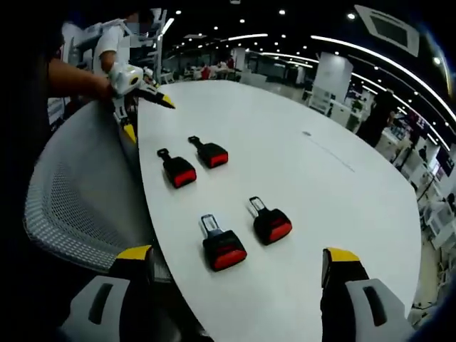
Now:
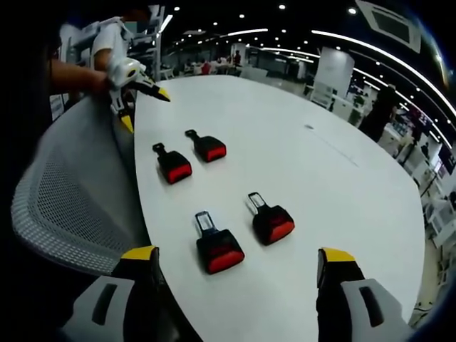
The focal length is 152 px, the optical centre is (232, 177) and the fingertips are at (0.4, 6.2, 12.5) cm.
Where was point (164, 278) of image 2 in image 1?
[171, 276]
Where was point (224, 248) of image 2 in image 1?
[228, 247]
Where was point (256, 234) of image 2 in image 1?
[256, 234]
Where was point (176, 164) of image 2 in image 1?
[181, 169]
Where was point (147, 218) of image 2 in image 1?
[154, 220]
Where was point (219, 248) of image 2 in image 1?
[223, 247]
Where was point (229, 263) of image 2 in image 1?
[232, 261]
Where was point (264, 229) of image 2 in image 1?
[264, 230]
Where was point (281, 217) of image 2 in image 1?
[280, 219]
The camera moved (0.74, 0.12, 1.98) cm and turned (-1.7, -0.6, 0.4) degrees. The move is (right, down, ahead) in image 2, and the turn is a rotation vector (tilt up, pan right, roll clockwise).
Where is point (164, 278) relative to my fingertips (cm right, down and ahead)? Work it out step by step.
Same point in image 1: (171, 276)
Lens distortion: too large to triangulate
Depth ~ 14.8 cm
Right of the camera ~ -8.7 cm
Down from the camera ~ 13.0 cm
From the fingertips = (right, down, depth) - fingertips = (-8.7, 13.0, 14.8) - (0.4, 6.2, 12.5) = (-9.1, 6.8, 2.3) cm
Is that point where the fingertips would close? no
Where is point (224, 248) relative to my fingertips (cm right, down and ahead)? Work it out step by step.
Same point in image 1: (228, 247)
Lens distortion: small
Without the rotation = (228, 247) rotated by (1.7, 0.6, -0.4) degrees = (230, 242)
Disparity in x = 230 - 224 = 6 px, too small to triangulate
Depth ~ 16.8 cm
Right of the camera ~ -0.9 cm
Down from the camera ~ 8.6 cm
From the fingertips = (right, down, depth) - fingertips = (-0.9, 8.6, 16.8) - (0.4, 6.2, 12.5) = (-1.3, 2.4, 4.3) cm
Is that point where the fingertips would close? no
